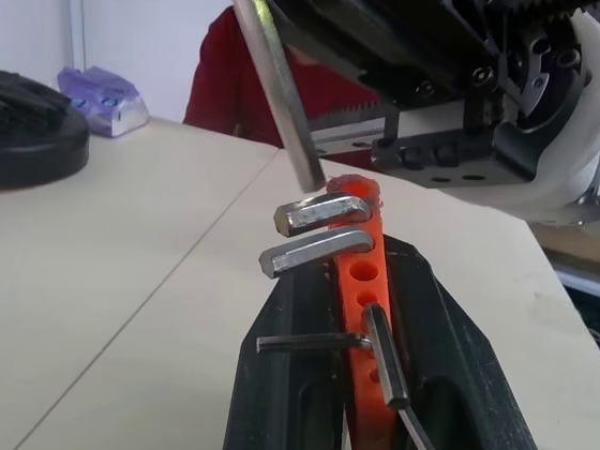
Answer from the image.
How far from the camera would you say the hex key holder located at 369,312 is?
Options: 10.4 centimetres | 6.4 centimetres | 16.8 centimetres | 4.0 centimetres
6.4 centimetres
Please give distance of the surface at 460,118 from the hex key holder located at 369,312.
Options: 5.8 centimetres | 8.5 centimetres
5.8 centimetres
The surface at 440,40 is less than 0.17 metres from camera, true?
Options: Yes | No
Yes
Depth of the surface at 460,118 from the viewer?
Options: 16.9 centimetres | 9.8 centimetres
9.8 centimetres
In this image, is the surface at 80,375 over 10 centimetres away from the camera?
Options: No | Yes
Yes
